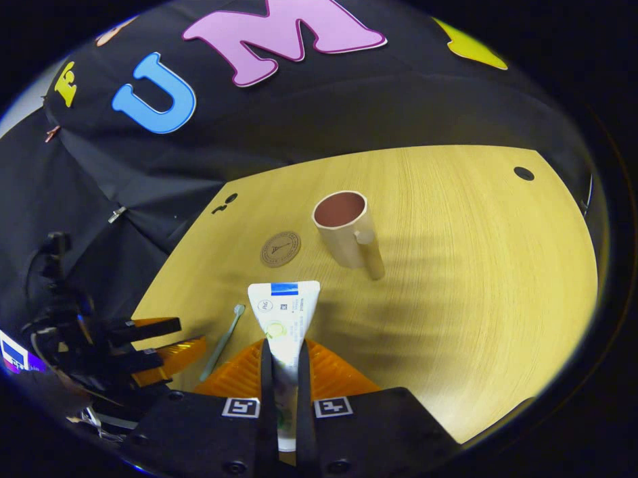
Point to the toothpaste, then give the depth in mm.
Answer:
(283, 320), 132 mm

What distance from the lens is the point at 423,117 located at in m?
0.400

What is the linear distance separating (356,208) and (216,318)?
13.18 inches

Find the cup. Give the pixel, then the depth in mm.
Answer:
(342, 229), 270 mm

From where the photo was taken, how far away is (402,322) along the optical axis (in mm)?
241

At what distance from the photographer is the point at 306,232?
43.7cm

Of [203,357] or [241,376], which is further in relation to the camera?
[203,357]

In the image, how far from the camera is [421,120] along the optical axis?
410mm

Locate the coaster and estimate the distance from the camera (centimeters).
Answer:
(279, 249), 42.8 centimeters

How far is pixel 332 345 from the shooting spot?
0.824ft

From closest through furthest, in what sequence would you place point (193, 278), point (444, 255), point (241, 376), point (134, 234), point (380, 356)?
point (241, 376) → point (380, 356) → point (444, 255) → point (193, 278) → point (134, 234)

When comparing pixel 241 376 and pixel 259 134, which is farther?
pixel 259 134

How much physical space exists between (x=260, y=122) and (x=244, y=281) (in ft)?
1.538

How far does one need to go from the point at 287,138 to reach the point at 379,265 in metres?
0.488

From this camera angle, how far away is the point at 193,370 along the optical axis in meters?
0.273

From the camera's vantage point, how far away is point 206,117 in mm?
468

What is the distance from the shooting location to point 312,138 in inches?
21.66

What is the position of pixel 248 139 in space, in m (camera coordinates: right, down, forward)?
(-0.198, -0.344, 0.567)

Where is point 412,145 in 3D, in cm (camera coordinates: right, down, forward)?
(26.3, -28.3, 49.9)

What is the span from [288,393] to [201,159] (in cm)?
81.3
